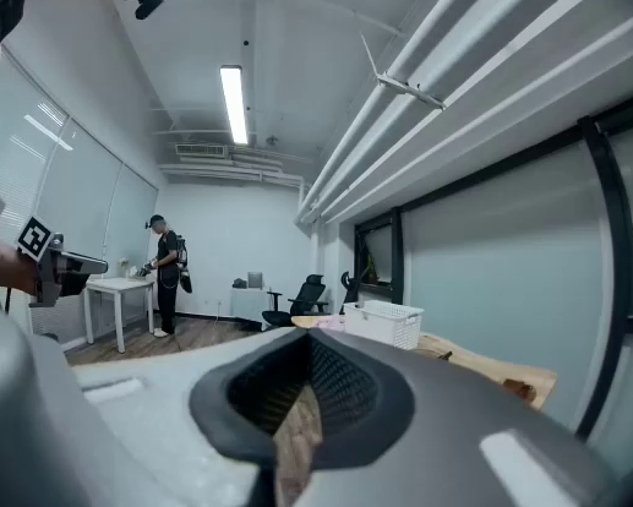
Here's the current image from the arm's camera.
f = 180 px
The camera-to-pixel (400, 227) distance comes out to 1.90 metres.
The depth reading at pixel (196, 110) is 2.04 metres.
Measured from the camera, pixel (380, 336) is 0.81 metres away.
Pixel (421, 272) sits 1.66 metres from the camera.
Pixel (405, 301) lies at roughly 1.83 metres from the camera.
